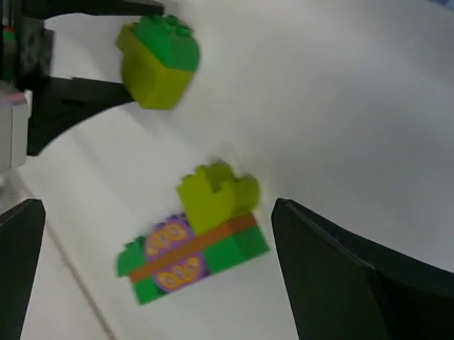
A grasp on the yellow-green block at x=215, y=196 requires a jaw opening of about 5.3 centimetres.
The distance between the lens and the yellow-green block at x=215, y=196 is 27.8 centimetres.
